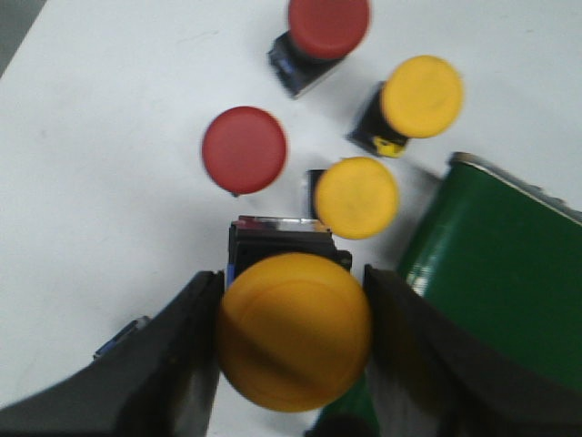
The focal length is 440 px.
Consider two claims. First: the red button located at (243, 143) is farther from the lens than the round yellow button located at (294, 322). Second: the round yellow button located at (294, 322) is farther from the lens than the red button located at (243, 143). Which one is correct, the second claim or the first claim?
The first claim

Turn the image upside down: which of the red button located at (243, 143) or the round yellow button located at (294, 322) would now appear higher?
The round yellow button

